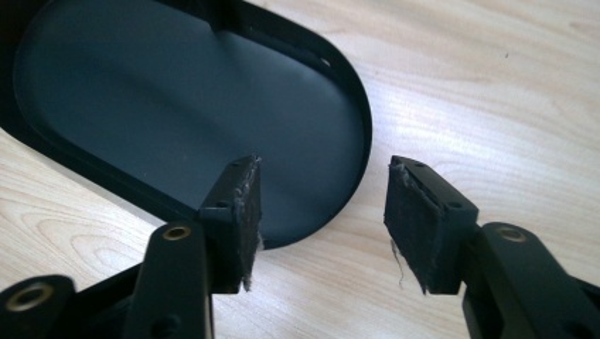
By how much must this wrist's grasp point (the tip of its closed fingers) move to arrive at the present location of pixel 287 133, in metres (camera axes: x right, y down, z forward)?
(-0.017, -0.032, 0.110)

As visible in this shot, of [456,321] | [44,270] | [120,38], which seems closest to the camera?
[456,321]

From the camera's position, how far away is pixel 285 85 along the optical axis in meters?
0.227

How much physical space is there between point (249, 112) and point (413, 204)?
0.163 m

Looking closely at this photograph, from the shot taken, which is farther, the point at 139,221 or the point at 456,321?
the point at 139,221

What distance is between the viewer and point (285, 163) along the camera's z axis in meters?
0.219

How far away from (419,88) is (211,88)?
154 mm

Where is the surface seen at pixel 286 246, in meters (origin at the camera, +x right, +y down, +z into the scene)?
(-0.009, 0.054, 0.214)

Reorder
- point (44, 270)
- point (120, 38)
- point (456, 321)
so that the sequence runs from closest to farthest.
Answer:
point (456, 321) < point (44, 270) < point (120, 38)

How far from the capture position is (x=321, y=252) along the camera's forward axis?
0.211 metres

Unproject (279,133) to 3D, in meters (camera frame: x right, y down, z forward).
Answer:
(-0.014, -0.026, 0.222)

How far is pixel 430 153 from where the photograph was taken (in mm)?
216

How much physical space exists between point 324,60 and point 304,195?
100 mm

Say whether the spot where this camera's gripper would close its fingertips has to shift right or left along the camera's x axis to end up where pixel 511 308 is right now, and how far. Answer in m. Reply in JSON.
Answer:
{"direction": "right", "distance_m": 0.029}

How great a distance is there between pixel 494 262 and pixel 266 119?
7.19 inches

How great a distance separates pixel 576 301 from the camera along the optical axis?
0.052m

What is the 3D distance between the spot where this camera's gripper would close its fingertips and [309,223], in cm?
10.5

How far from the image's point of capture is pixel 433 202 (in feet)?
0.255

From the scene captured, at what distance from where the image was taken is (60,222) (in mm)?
228

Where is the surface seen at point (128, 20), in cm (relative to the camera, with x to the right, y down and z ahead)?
(-13.8, -12.0, 24.6)

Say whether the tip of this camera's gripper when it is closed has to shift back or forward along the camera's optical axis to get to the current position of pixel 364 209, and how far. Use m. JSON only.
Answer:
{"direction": "forward", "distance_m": 0.101}

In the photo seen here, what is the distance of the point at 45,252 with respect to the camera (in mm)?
225

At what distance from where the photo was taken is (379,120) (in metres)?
0.222

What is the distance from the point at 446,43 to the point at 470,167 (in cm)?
9.4

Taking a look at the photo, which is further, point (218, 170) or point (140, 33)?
point (140, 33)
